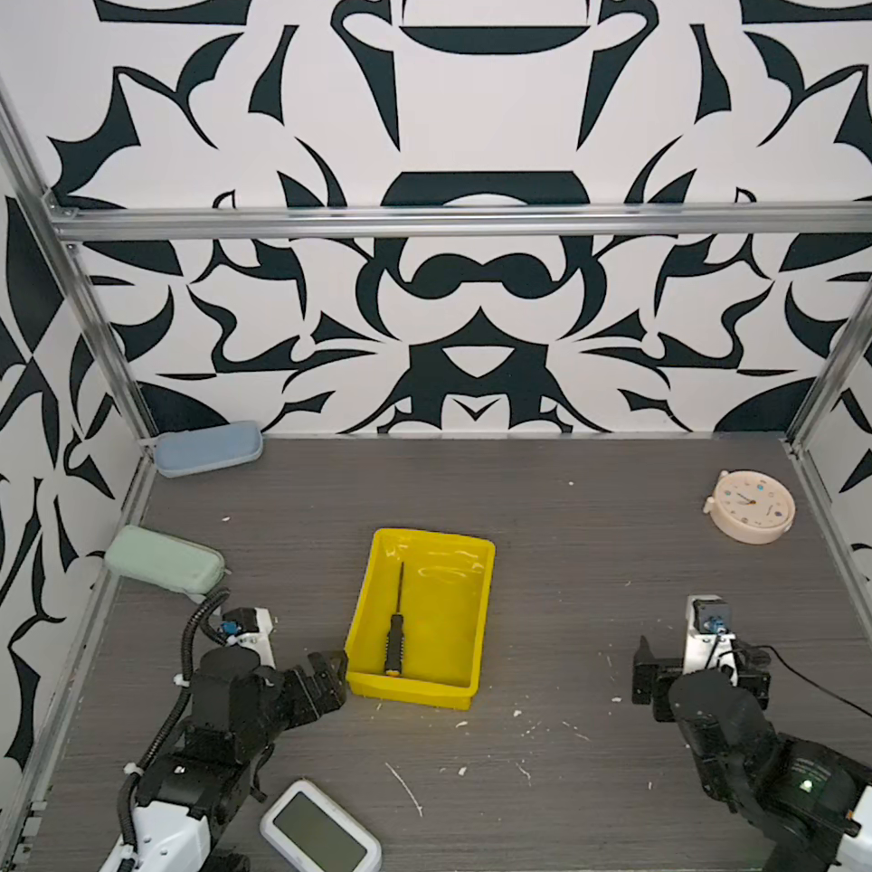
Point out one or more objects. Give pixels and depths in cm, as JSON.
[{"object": "black screwdriver yellow tip", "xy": [395, 644], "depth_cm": 94.5}, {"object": "pink round alarm clock", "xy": [750, 507], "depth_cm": 110.1}, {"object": "yellow plastic bin", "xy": [447, 590], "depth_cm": 103.9}, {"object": "green glasses case", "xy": [172, 561], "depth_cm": 103.9}, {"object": "white digital display device", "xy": [308, 826], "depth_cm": 78.1}]
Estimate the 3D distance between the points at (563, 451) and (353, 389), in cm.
39.9
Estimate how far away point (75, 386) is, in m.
1.058
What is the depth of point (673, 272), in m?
1.045
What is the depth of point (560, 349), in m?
1.145
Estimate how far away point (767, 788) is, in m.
0.574
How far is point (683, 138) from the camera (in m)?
0.889
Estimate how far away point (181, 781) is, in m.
0.604
